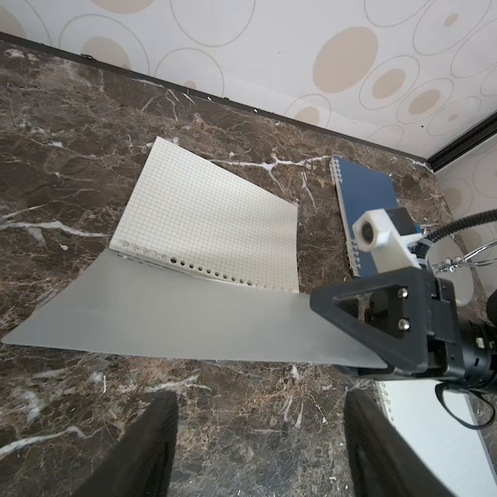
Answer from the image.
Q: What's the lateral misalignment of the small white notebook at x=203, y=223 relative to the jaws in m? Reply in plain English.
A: Approximately 0.067 m left.
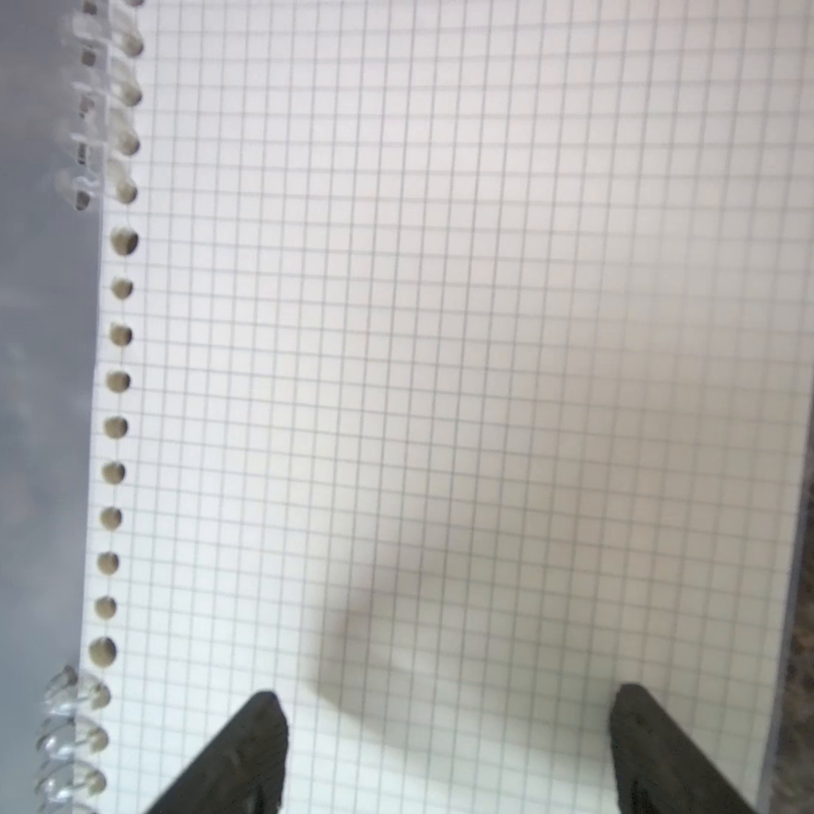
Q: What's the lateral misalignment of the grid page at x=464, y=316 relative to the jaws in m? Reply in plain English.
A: Approximately 0.003 m right.
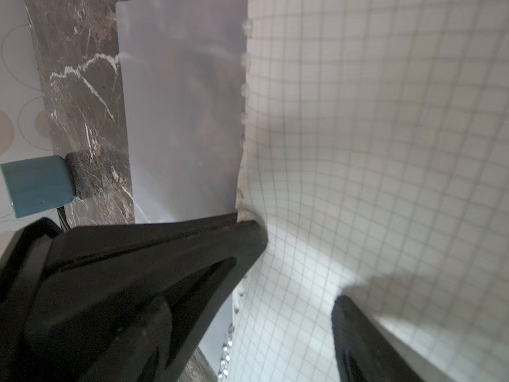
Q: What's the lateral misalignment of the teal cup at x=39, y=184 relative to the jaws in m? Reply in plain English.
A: Approximately 0.301 m left.
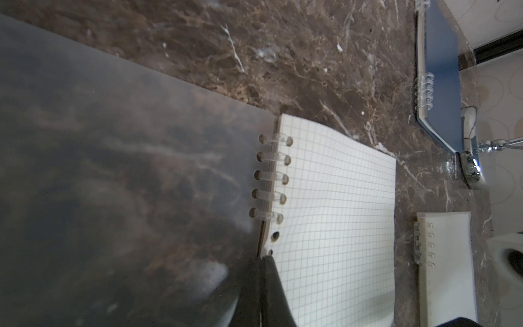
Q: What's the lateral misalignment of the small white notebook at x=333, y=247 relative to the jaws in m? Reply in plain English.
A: Approximately 0.051 m right.
